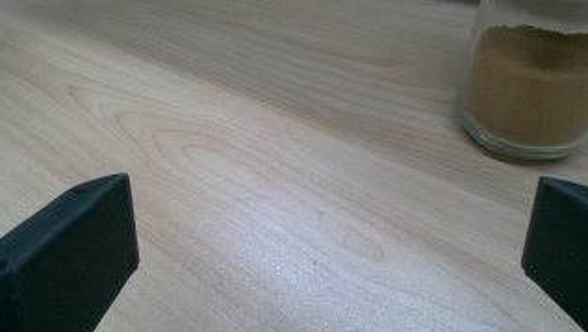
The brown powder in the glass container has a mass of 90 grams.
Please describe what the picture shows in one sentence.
The picture shows a clear glass container of brown powder standing on a light wood-grain surface, with two dark gripper fingers at the left and right edges.

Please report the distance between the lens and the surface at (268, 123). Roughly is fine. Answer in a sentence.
The surface at (268, 123) has a depth from the camera of 23 cm.

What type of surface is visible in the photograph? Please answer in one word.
Table

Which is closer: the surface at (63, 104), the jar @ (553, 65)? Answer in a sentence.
Between the surface at (63, 104) and the jar @ (553, 65), the one that comes first in depth is the jar @ (553, 65).

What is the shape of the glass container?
Round and cylindrical

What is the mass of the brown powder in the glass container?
The brown powder has a mass of 90 grams.

